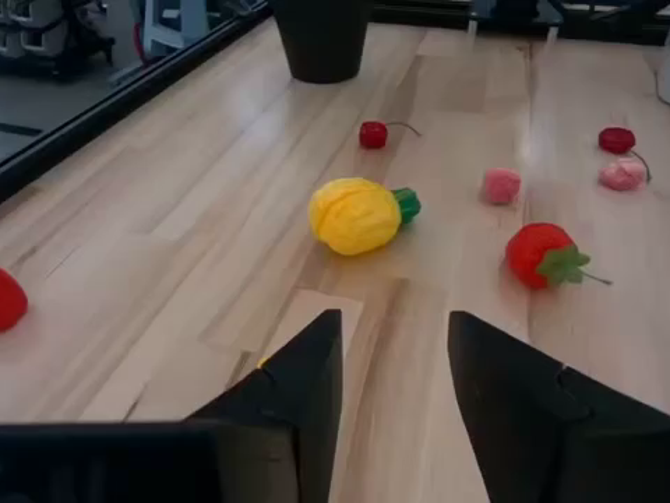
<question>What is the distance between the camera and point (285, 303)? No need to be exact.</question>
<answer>Maybe 27 centimetres.</answer>
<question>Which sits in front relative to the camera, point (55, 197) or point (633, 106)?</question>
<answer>I'd say point (55, 197).</answer>
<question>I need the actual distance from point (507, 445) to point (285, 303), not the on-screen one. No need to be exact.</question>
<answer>It's about 21 centimetres.</answer>
